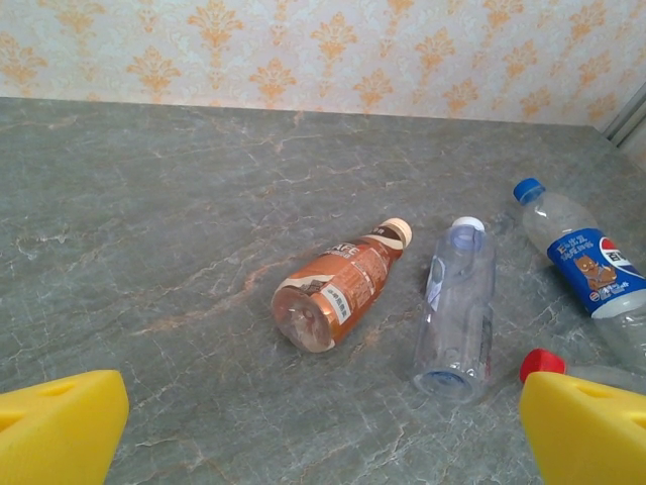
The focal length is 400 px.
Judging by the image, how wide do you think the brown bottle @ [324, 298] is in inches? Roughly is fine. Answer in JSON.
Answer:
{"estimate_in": 2}
